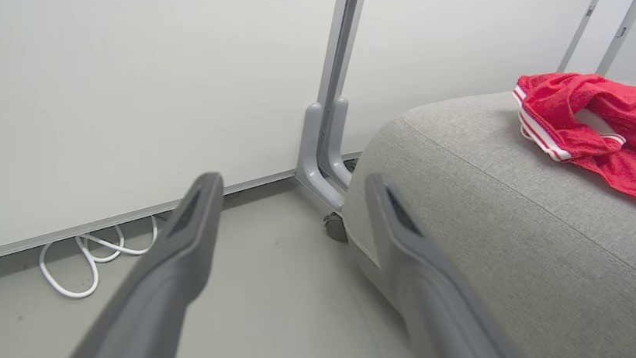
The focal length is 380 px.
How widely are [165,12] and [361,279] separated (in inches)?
22.12

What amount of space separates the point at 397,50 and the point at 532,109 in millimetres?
445

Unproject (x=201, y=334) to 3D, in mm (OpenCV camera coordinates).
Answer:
(-178, 237, 583)

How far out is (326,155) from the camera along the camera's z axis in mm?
895

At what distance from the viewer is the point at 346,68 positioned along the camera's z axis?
78.3 cm

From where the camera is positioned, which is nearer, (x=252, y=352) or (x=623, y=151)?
(x=623, y=151)

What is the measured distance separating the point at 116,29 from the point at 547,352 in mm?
640

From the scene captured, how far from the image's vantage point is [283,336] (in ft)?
1.99

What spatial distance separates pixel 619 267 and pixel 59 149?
68.6 cm

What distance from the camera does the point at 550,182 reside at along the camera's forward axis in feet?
1.41

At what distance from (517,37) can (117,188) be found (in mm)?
1147

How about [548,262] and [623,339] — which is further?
[548,262]

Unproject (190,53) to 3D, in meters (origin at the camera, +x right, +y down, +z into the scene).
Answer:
(-0.196, -0.193, 0.565)

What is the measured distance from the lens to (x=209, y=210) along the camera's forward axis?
0.09 meters

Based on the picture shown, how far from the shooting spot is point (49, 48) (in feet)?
1.47

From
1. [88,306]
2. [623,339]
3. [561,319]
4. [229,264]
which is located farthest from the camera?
[229,264]

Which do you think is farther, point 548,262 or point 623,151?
point 623,151

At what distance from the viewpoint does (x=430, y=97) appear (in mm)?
1030

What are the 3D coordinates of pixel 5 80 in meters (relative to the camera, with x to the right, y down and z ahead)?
(-0.388, -0.121, 0.439)

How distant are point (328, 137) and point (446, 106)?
32.7cm

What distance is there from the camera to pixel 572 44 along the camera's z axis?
53.47 inches

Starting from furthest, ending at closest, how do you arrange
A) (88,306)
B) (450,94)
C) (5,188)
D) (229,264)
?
(450,94)
(229,264)
(88,306)
(5,188)

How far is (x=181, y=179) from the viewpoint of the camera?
68.3cm
